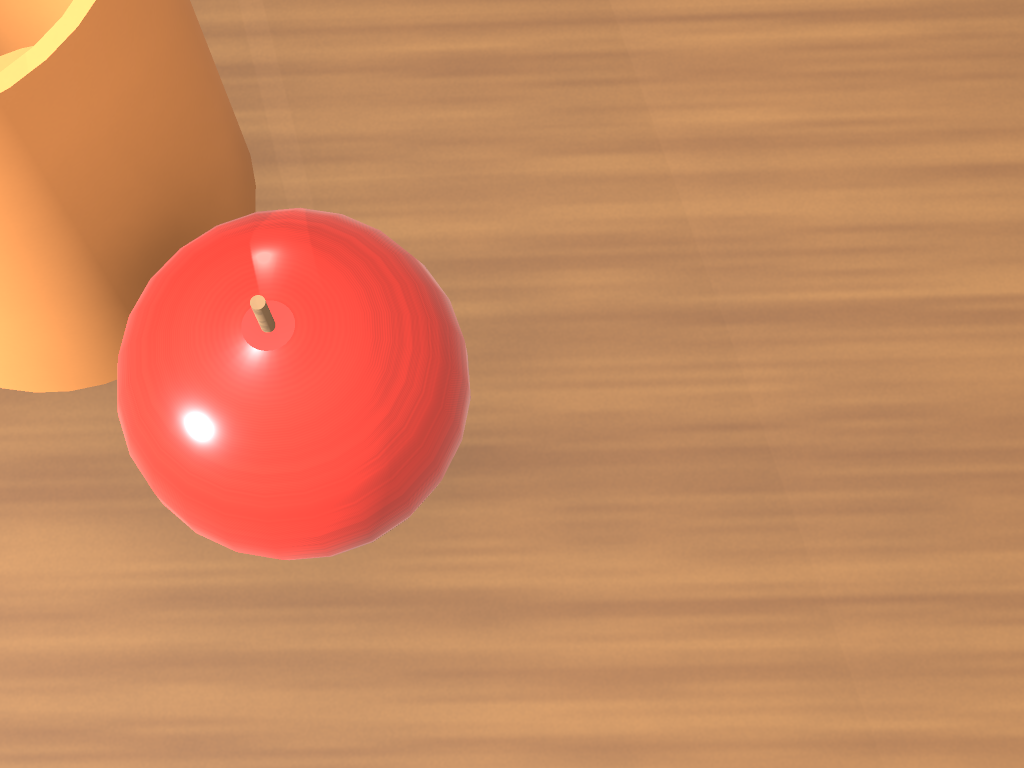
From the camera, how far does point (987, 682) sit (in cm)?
37.1

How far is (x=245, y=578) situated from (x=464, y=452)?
0.047 m

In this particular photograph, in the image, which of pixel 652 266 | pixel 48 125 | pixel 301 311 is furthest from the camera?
pixel 652 266

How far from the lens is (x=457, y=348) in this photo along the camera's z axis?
14.11 inches

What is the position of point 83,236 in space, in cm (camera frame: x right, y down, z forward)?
(-7.1, -2.5, 34.5)

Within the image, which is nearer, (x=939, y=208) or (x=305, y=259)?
(x=305, y=259)

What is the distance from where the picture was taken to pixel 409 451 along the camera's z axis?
34.7cm

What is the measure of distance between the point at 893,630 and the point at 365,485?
0.335 feet

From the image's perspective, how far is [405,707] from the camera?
0.375 m

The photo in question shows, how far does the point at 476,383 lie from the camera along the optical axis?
15.56 inches

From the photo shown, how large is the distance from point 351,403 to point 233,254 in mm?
33

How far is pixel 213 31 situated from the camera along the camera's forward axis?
1.392 ft

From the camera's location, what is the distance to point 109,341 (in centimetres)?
38.3

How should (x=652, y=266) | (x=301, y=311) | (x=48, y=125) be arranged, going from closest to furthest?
(x=48, y=125)
(x=301, y=311)
(x=652, y=266)

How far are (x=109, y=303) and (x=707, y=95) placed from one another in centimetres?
12.7

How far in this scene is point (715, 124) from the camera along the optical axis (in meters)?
0.411

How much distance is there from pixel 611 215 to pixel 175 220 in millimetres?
89

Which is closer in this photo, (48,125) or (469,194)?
(48,125)

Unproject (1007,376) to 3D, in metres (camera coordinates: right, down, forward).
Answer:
(0.093, -0.001, 0.390)

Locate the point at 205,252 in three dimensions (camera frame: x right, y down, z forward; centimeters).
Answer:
(-5.2, -2.2, 35.1)

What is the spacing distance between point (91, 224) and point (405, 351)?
56mm

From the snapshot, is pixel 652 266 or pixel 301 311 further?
pixel 652 266

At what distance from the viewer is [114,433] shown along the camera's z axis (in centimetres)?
39.6
